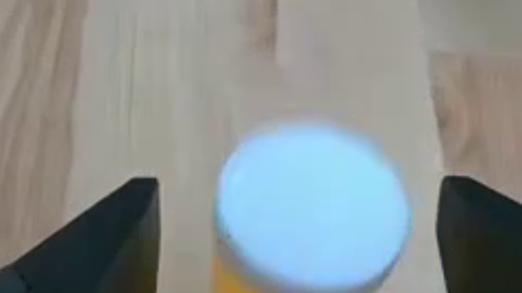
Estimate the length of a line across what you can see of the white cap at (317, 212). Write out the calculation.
True span ≈ 2.6 cm
Endpoints: (216, 212), (409, 212)
Apparent span = 409 − 216 = 193 px
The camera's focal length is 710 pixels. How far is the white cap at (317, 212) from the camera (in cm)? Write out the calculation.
Depth = focal length × true span ÷ apparent span = 710 × 2.6 ÷ 193 = 9.6 cm
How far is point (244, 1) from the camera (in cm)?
21.2
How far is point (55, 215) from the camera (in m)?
0.158
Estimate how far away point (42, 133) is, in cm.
17.3
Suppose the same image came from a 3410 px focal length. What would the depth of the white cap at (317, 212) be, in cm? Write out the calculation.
Depth = focal length × true span ÷ apparent span = 3410 × 2.6 ÷ 193 = 45.9 cm
